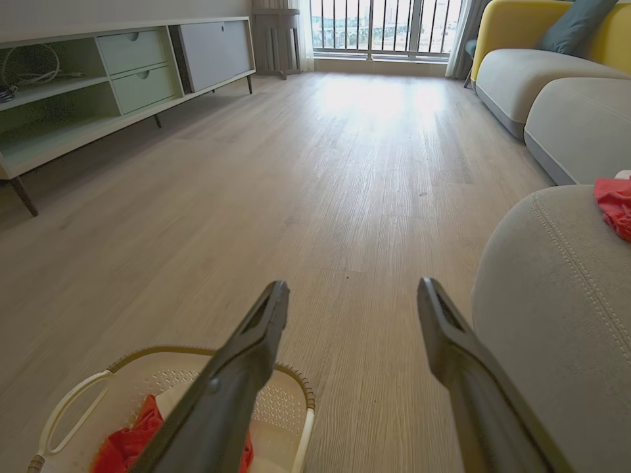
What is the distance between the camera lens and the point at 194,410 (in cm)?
6.8

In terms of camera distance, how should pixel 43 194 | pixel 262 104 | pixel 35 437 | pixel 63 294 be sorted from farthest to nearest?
pixel 262 104
pixel 43 194
pixel 63 294
pixel 35 437

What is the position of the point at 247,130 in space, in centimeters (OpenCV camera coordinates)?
(-37.1, -58.7, 183.6)

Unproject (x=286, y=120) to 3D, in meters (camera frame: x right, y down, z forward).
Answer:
(-0.167, -0.697, 1.971)

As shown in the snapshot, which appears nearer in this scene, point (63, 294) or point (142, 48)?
point (63, 294)

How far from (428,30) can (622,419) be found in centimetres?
392.8

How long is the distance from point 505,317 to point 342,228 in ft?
2.066

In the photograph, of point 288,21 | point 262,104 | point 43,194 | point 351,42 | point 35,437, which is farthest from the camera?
point 351,42

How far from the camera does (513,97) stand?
5.003 ft

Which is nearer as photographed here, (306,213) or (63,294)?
(63,294)

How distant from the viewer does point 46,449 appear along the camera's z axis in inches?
15.18

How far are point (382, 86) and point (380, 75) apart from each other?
2.049 feet

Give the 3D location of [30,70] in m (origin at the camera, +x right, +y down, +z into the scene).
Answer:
(-1.049, -0.613, 1.255)

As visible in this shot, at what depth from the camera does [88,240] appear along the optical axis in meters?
1.020

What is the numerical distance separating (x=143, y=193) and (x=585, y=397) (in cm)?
135.2

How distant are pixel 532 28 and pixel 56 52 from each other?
2749 millimetres

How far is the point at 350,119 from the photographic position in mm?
1969

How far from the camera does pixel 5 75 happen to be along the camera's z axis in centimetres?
118.3

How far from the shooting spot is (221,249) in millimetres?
947

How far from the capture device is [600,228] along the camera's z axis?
0.328m

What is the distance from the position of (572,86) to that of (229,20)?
1895mm

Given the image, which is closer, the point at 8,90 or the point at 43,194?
the point at 8,90

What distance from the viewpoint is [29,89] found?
3.780 ft
